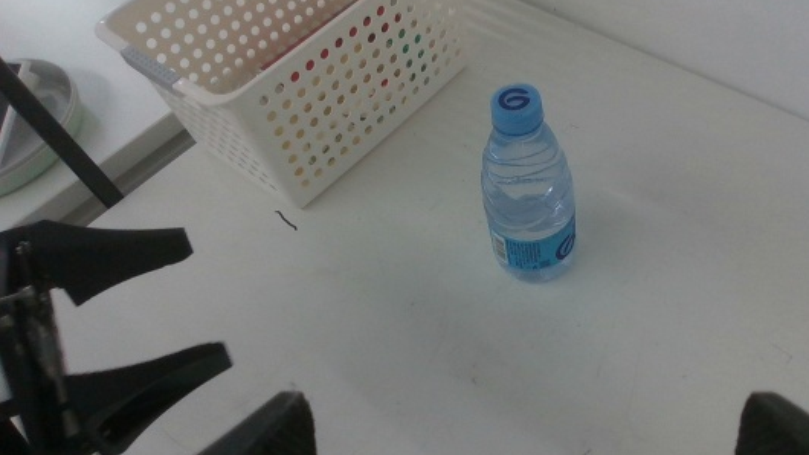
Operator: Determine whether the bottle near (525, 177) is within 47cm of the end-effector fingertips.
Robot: Yes
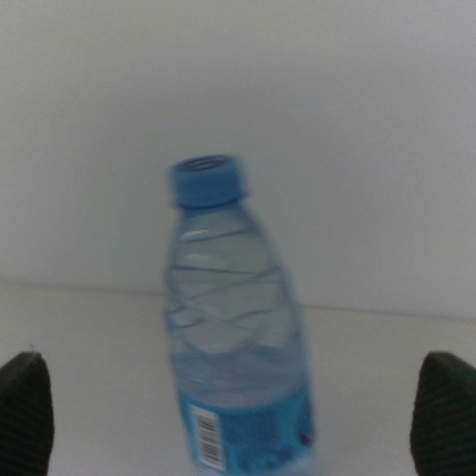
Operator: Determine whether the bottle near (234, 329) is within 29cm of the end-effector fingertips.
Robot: Yes
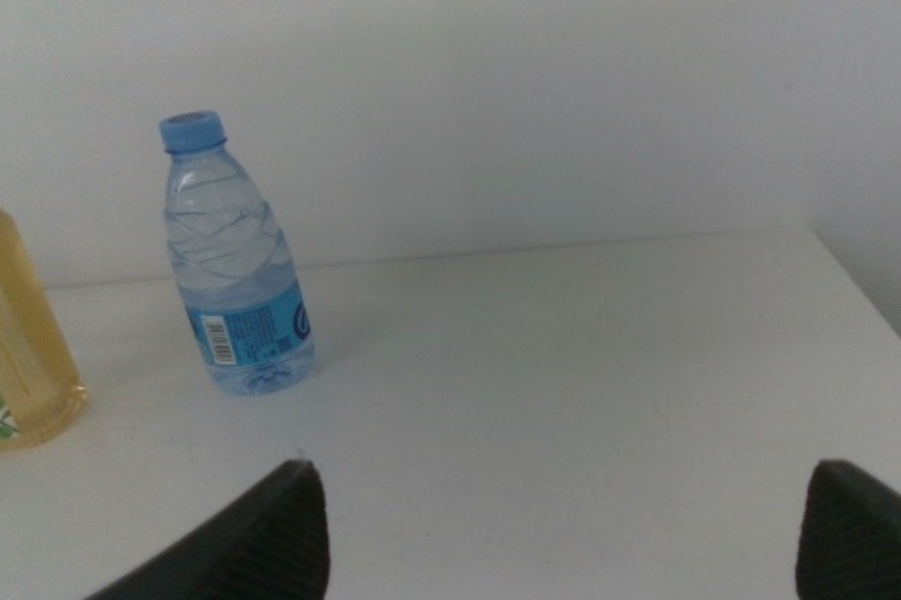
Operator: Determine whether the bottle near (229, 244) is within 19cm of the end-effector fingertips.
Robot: No
